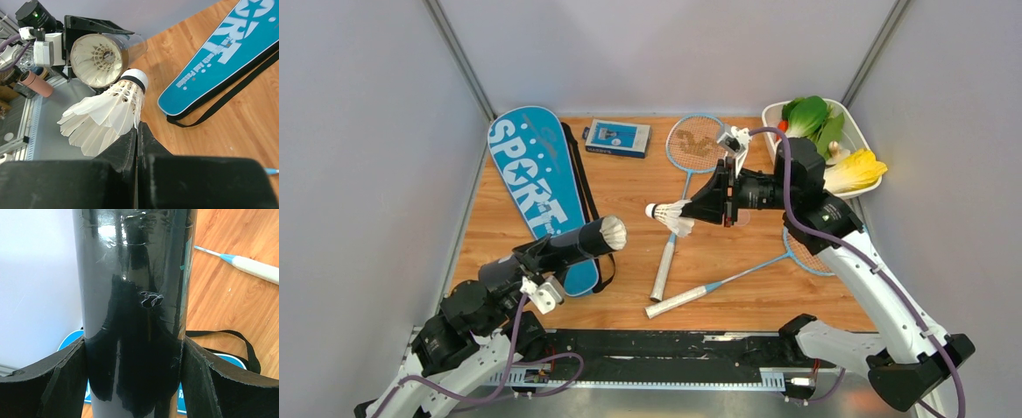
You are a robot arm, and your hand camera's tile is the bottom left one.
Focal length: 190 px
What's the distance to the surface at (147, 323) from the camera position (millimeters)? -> 94 mm
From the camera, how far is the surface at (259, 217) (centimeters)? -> 42.3 cm
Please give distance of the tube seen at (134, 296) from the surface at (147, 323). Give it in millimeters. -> 15 mm
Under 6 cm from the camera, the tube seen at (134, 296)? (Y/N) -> N
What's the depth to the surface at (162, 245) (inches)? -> 3.3 in
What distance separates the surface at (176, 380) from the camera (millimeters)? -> 117 mm
